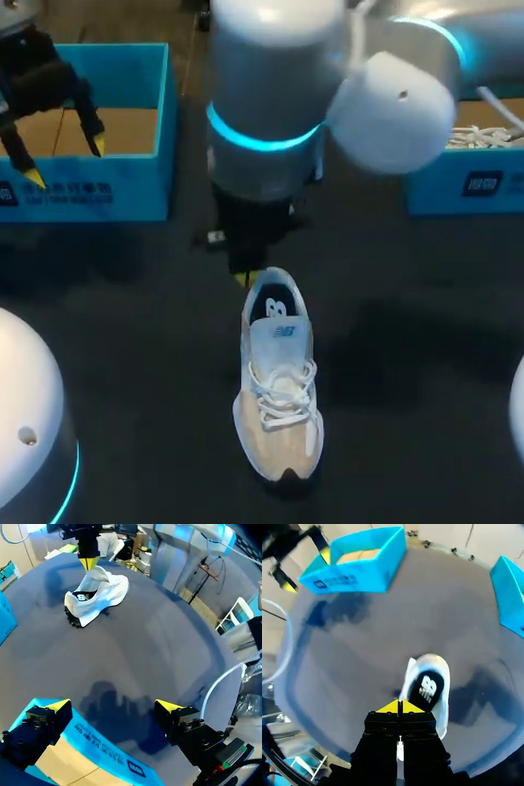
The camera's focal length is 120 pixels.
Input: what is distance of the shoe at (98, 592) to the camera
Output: 29.6 cm
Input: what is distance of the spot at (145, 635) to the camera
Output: 37.6 cm
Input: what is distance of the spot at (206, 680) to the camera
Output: 36.4 cm
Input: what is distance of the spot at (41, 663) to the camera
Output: 28.2 cm
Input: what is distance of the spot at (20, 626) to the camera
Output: 30.9 cm
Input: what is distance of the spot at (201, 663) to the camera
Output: 38.4 cm
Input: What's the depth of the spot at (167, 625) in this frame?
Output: 41.0 cm
